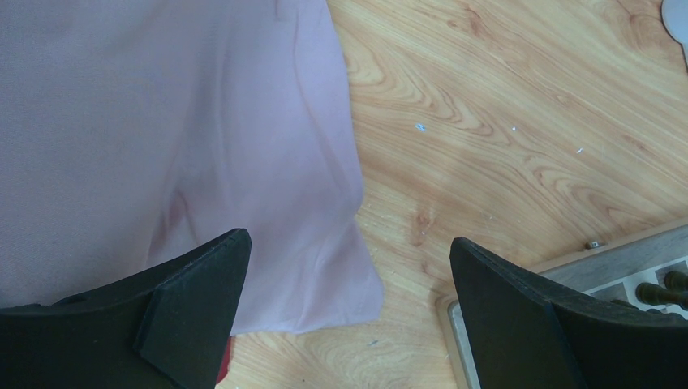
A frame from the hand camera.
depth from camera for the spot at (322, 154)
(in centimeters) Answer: 21.7cm.
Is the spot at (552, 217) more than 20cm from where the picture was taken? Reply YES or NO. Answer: YES.
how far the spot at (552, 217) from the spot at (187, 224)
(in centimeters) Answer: 27.9cm.
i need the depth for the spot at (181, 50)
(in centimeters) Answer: 16.2cm.
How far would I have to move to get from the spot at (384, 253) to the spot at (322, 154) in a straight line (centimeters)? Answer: 9.8cm.
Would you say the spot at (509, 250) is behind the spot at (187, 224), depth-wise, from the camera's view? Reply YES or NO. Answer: YES.
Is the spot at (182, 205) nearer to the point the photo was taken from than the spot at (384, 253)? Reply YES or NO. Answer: YES.
